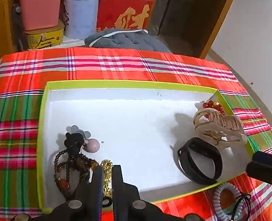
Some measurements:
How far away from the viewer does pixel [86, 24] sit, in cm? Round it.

I'd estimate 85 centimeters.

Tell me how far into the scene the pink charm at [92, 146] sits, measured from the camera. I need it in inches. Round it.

The depth is 7 inches.

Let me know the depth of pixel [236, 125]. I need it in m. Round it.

About 0.22 meters from the camera.

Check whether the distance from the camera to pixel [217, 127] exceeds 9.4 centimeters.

yep

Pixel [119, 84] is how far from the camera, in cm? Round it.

23 centimeters from the camera.

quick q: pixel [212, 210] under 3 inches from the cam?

nope

